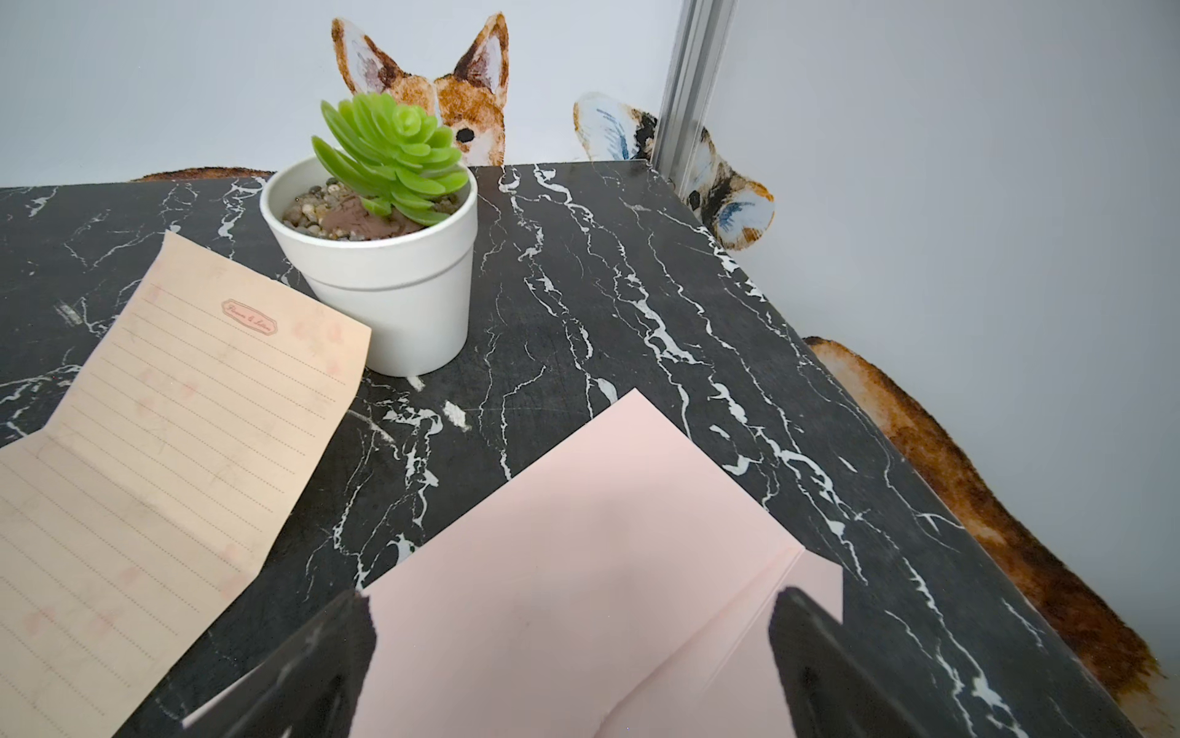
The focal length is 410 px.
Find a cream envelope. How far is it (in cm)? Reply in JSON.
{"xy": [575, 613], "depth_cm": 16.5}
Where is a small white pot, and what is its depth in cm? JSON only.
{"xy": [395, 283], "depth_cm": 17.7}
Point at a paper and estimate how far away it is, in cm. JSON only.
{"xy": [149, 493], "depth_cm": 17.7}
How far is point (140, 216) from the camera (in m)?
0.299
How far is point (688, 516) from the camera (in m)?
0.195
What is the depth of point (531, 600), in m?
0.166
